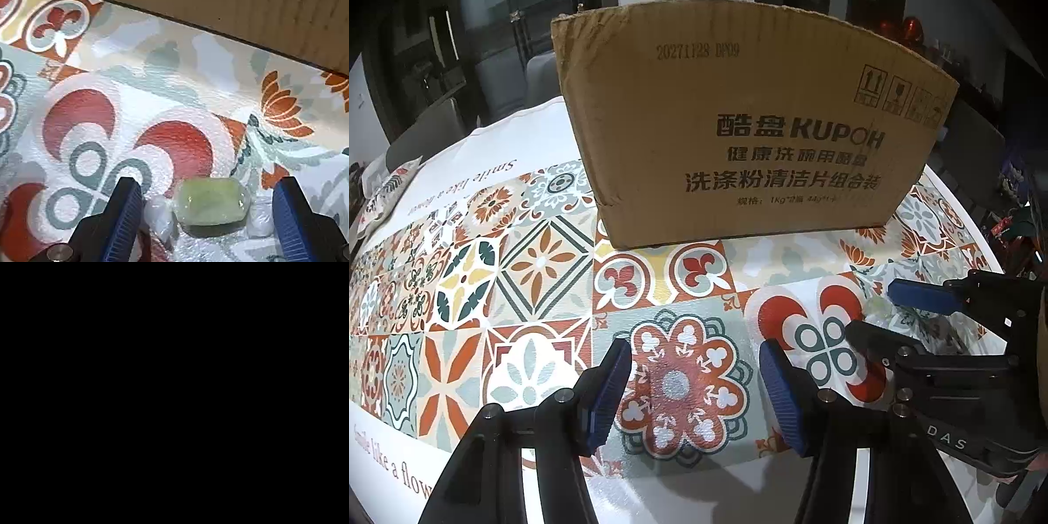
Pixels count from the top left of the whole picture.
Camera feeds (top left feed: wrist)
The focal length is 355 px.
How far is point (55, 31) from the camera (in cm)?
17.4
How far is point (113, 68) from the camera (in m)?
0.16
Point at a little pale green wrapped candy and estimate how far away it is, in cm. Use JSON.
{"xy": [212, 204], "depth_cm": 12.2}
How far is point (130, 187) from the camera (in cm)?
11.3
